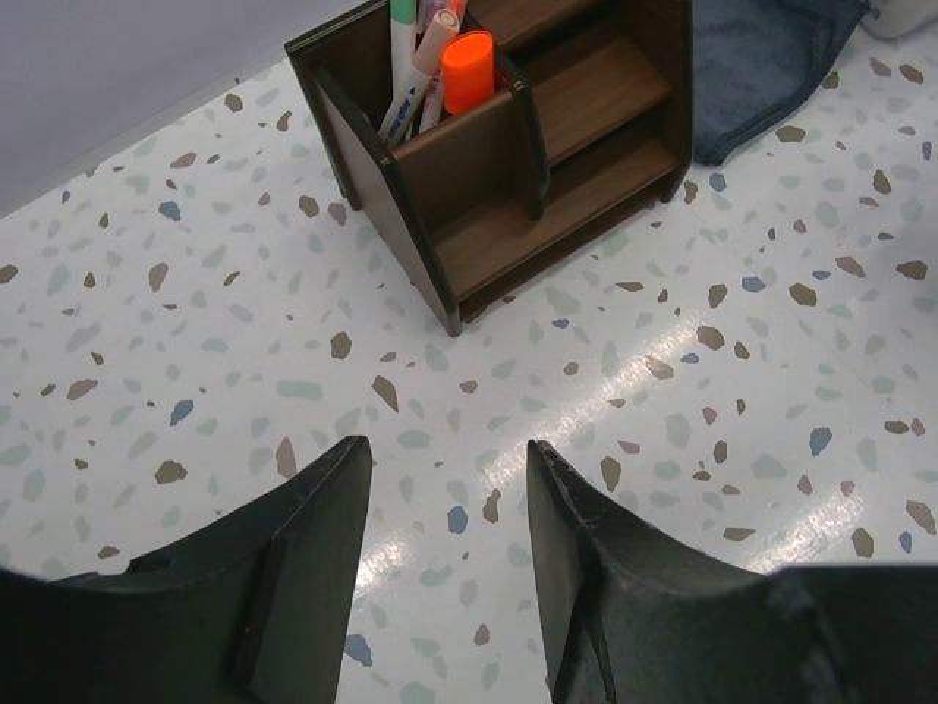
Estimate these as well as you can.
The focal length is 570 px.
Question: If an object at the centre and the dark blue cloth seen at [764, 52] were listed from left to right, would the dark blue cloth seen at [764, 52] be listed after or before the centre object?
[A] after
[B] before
Answer: [A]

Question: If I push the dark blue cloth seen at [764, 52] from its right side, will it move away from the centre or toward the centre of the photo?
[A] away from the centre
[B] toward the centre
Answer: [B]

